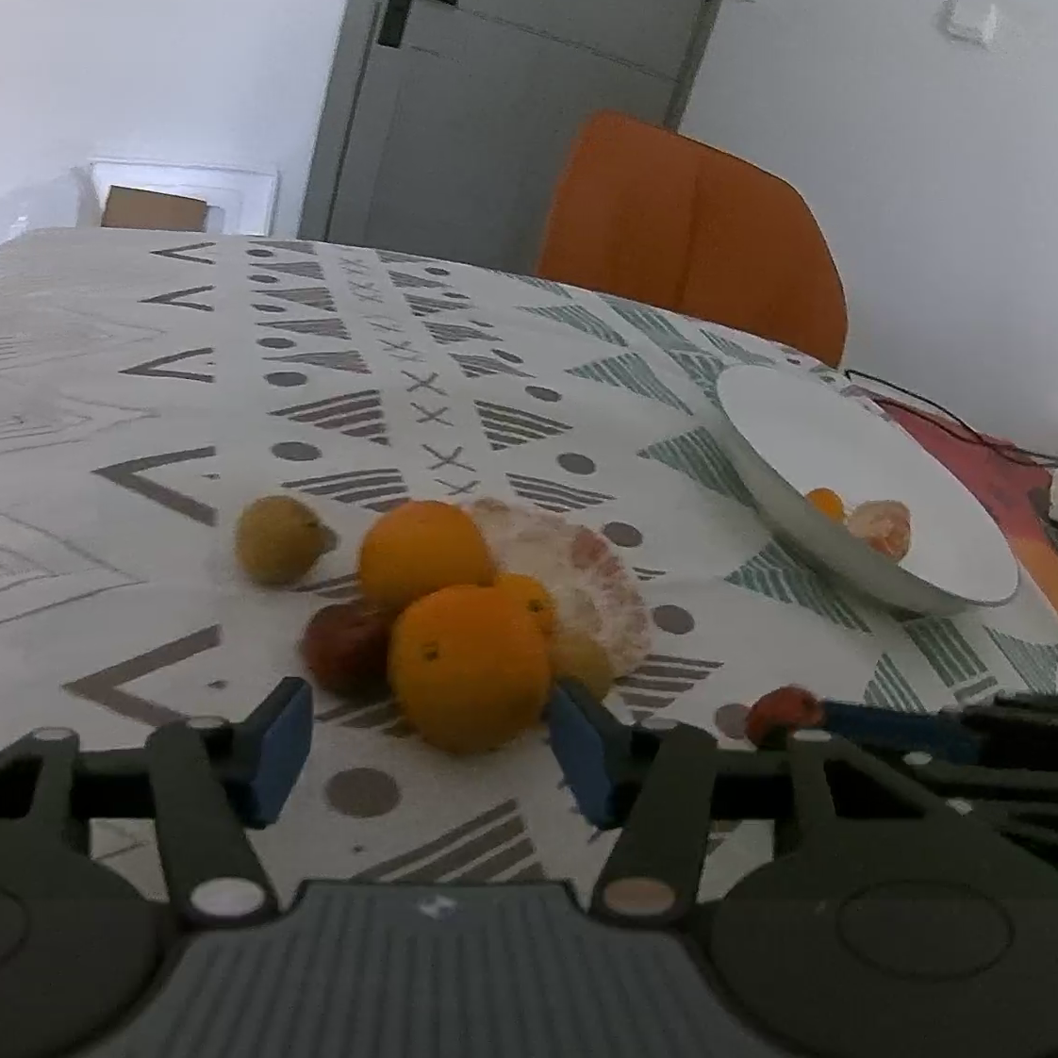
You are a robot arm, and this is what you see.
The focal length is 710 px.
If I push the white plate seen at (x=790, y=435) from its left side, will it move toward the centre or away from the centre of the photo?
=> away from the centre
If the camera had to dodge the white plate seen at (x=790, y=435), which way should it dodge, right or left?
=> left
